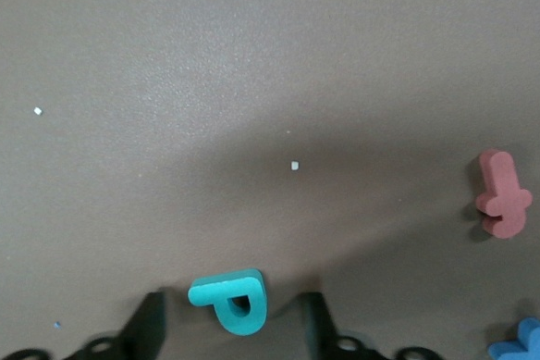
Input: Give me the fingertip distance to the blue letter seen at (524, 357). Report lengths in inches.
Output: 4.7 in
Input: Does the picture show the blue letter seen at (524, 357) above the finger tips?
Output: no
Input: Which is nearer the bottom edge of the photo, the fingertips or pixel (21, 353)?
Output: pixel (21, 353)
